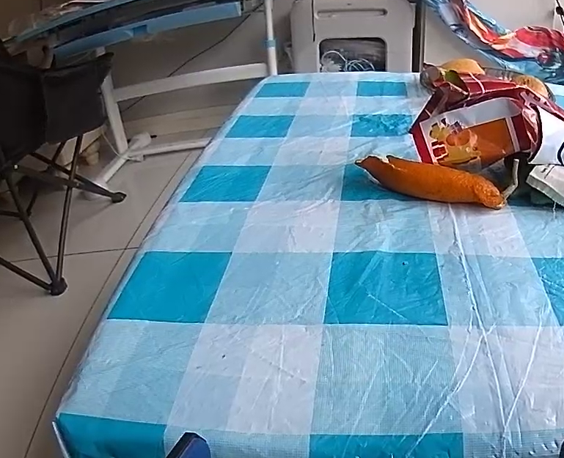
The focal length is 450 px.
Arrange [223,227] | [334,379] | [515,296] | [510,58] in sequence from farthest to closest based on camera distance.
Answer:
1. [510,58]
2. [223,227]
3. [515,296]
4. [334,379]

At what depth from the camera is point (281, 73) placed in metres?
1.37

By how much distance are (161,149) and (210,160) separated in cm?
127.6

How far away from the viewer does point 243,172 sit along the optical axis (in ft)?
1.09

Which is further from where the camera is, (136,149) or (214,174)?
(136,149)

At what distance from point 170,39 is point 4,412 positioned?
1.26 metres

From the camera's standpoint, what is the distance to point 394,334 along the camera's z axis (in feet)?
0.59

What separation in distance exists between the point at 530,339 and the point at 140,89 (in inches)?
59.99

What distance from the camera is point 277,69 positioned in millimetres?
1357

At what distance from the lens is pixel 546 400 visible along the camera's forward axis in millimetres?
137

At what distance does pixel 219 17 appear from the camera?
1034 mm

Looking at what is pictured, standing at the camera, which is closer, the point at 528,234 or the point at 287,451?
the point at 287,451

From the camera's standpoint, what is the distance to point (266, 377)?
16.9 cm

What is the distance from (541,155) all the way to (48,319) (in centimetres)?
98.4

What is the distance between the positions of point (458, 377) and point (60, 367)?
0.83 m

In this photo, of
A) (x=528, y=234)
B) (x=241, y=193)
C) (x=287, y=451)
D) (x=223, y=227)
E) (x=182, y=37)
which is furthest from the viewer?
(x=182, y=37)

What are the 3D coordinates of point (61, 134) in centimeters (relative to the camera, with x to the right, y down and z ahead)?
(-51.5, -23.4, 94.4)

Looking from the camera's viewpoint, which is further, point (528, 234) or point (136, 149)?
point (136, 149)

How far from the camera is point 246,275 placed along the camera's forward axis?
22.7 cm

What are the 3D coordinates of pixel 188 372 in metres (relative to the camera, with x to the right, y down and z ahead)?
(-0.040, 0.056, 0.176)

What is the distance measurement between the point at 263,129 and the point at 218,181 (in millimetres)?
100

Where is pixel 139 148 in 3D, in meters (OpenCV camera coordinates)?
(-0.521, -0.302, 1.574)

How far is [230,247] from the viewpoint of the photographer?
0.25m
